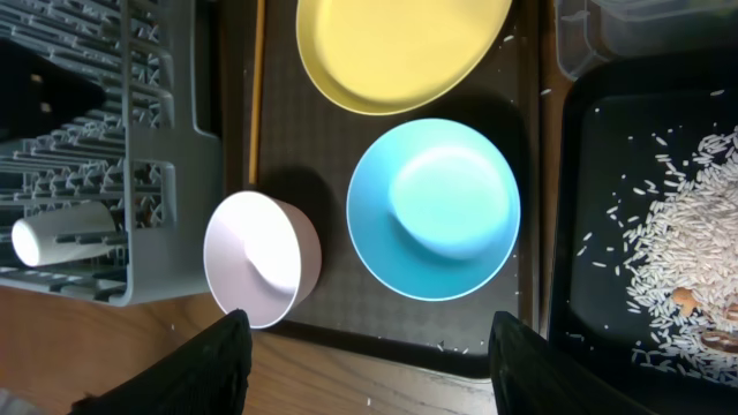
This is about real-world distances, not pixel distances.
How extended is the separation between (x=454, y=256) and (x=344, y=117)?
0.153 metres

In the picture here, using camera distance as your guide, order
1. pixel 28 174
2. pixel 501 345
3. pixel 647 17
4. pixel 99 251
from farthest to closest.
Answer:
1. pixel 28 174
2. pixel 99 251
3. pixel 647 17
4. pixel 501 345

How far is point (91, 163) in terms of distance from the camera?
522mm

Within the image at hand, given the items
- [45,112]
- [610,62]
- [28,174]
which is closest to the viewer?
[610,62]

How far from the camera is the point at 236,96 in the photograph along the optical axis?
1.301 ft

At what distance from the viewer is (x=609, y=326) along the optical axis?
23.6 centimetres

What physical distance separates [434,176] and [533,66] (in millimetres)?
102

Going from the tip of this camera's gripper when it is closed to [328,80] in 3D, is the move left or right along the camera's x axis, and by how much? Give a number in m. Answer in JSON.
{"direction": "left", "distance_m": 0.033}

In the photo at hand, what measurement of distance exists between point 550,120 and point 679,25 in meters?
0.078

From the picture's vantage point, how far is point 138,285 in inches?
13.11

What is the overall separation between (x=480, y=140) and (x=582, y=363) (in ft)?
0.528

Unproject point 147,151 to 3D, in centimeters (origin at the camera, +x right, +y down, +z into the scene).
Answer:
(-20.1, -5.0, 34.2)

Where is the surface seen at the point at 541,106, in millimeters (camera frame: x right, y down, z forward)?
(119, -67, 252)

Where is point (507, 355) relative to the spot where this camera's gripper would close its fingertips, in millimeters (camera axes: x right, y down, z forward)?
(32, -1, -11)

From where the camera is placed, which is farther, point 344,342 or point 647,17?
point 344,342

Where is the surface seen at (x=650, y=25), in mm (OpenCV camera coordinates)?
(161, -101, 209)

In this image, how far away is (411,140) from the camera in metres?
0.268

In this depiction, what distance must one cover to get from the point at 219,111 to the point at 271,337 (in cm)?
24.7

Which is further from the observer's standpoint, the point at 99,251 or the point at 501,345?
the point at 99,251

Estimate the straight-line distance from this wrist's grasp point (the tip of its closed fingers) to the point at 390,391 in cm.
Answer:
25.2

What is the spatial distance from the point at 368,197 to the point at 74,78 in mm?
259

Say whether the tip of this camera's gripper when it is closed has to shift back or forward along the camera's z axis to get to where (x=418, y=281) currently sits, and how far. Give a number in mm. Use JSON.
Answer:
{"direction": "forward", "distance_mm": 172}

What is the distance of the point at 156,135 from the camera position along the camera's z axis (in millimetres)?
350

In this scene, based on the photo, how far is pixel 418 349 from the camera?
0.983ft

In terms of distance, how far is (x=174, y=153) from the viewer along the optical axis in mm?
364

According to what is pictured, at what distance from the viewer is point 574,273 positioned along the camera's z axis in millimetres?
245
